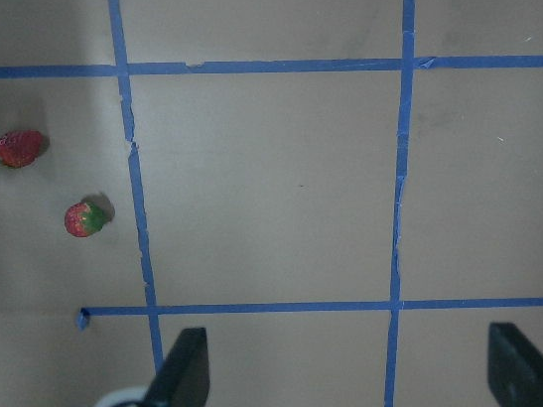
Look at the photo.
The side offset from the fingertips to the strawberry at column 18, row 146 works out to 0.259 m to the left.
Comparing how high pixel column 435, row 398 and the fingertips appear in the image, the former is lower.
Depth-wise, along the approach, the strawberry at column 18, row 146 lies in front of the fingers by 0.228 m.
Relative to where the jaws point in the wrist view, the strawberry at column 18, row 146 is 0.054 m up.
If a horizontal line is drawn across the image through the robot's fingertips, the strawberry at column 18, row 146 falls above it.
